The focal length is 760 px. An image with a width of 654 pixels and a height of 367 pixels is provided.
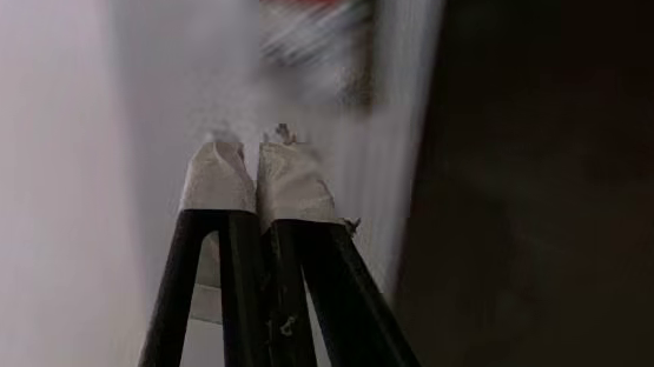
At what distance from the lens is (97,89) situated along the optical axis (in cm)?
53.1

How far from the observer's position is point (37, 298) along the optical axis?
0.797 meters

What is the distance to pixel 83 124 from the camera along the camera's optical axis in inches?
22.24

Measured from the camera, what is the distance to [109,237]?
0.638 metres

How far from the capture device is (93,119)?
0.555 metres

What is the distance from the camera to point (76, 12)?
49.7 cm

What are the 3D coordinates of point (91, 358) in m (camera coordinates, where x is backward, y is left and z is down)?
(-0.800, 0.258, 0.193)

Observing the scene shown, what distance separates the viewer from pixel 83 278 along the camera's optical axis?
70.6 cm

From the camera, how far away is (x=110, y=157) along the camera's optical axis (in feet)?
1.867

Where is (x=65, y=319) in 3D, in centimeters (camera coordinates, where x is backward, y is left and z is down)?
(-78.6, 28.3, 14.8)

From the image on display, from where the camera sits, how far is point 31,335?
871mm

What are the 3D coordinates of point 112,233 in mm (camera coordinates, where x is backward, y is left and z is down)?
(-631, 184, 43)
